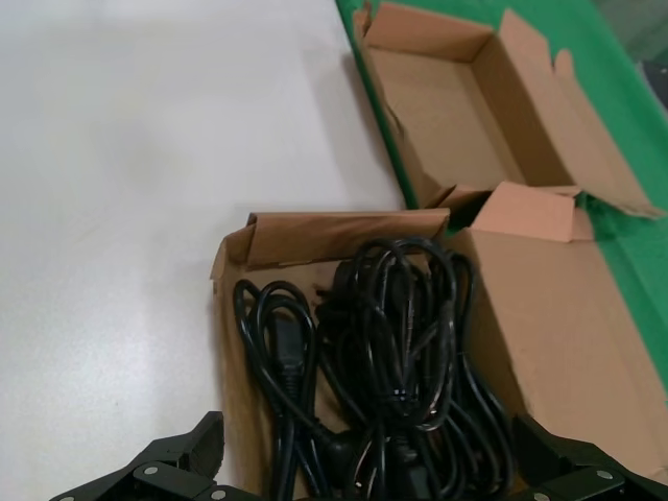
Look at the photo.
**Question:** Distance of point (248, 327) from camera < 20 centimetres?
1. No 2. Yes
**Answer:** 1.

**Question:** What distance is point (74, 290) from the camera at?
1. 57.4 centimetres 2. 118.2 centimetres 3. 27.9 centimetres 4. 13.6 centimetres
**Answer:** 3.

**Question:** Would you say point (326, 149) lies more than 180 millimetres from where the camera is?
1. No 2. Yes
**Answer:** 2.

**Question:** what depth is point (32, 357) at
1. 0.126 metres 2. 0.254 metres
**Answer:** 2.

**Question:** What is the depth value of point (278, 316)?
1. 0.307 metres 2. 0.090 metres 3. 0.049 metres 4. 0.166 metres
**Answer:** 1.

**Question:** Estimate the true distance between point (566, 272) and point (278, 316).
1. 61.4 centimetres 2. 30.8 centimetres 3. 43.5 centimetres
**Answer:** 2.

